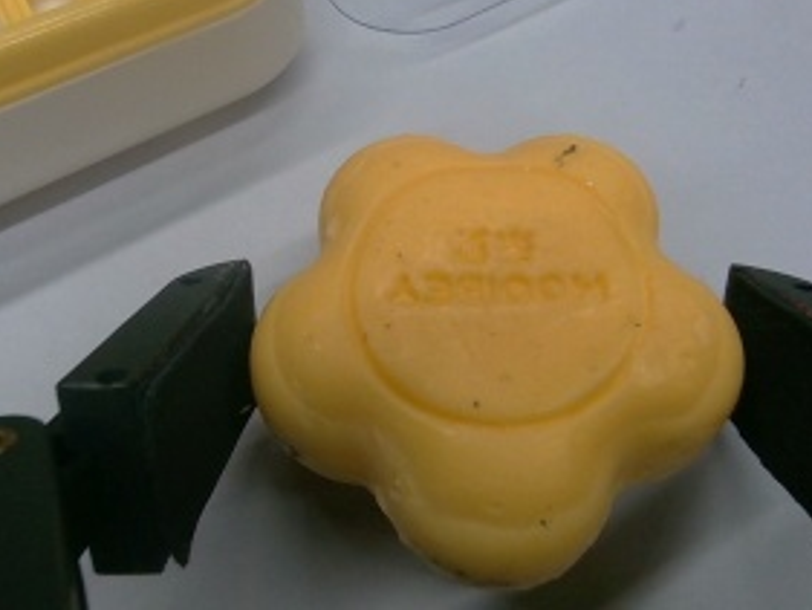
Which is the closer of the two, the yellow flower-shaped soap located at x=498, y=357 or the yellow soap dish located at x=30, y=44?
That would be the yellow flower-shaped soap.
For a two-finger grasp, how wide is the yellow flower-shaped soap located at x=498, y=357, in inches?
I'd put it at 2.2 inches.
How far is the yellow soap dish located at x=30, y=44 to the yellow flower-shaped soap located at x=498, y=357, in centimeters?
Around 9.1 centimeters, point to point.
